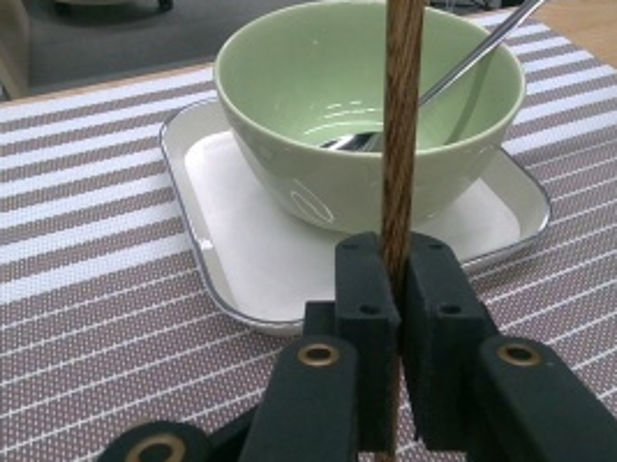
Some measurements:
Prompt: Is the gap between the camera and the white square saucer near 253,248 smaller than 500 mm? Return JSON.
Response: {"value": true}

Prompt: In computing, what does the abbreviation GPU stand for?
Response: Graphics processing unit

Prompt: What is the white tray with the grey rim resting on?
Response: The tray is resting on a striped placemat or cloth.

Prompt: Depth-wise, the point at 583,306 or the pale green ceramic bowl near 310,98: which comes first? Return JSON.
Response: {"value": "point at 583,306"}

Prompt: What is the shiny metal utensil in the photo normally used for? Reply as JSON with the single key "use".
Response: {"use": "scooping, stirring or eating food"}

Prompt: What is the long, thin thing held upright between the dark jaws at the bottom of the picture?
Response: A brown wooden stick, like a chopstick

